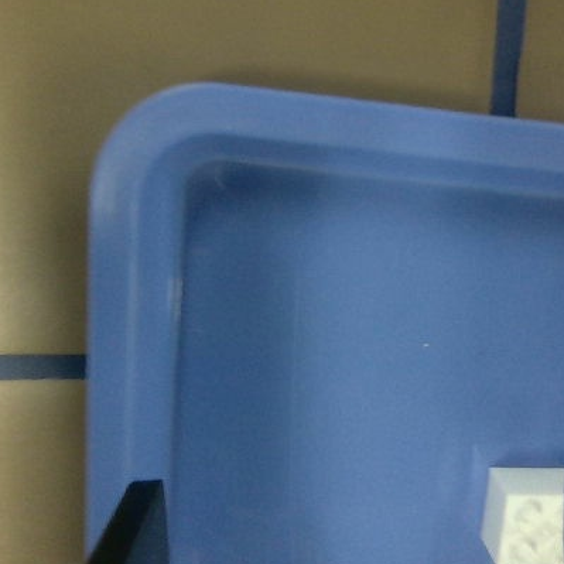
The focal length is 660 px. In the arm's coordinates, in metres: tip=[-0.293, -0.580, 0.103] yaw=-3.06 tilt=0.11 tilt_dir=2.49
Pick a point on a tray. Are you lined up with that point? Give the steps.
Tray: at (359, 306)
Where the gripper would land: (318, 350)
Error right in the picture ~ 0.017 m
Error up in the picture ~ 0.018 m
Picture right, in the arm's axes = (cos(yaw), sin(yaw)) = (cos(-3.06), sin(-3.06)) = (-0.997, -0.082)
Picture up, in the arm's axes = (-sin(yaw), cos(yaw)) = (0.082, -0.997)
Move = error right * picture right + error up * picture up = 0.017 * (-0.997, -0.082) + 0.018 * (0.082, -0.997) = (-0.015, -0.019) m
Goal = tip + move = (-0.293, -0.580) + (-0.015, -0.019) = (-0.308, -0.599) m
Length of the move = sqrt((-0.015)**2 + (-0.019)**2) = 0.024 m
Lined up (within 0.02 m)? 0.024 >= 0.02, so no
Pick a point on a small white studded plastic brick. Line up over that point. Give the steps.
Small white studded plastic brick: at (526, 496)
Where the gripper would land: (318, 350)
Error right in the picture ~ 0.088 m
Error up in the picture ~ -0.069 m
Picture right, in the arm's axes = (cos(yaw), sin(yaw)) = (cos(-3.06), sin(-3.06)) = (-0.997, -0.082)
Picture up, in the arm's axes = (-sin(yaw), cos(yaw)) = (0.082, -0.997)
Move = error right * picture right + error up * picture up = 0.088 * (-0.997, -0.082) + (-0.069) * (0.082, -0.997) = (-0.093, 0.062) m
Goal = tip + move = (-0.293, -0.580) + (-0.093, 0.062) = (-0.386, -0.518) m
Length of the move = sqrt((-0.093)**2 + 0.062**2) = 0.112 m
Lined up already (within 0.02 m)? 0.112 >= 0.02, so no
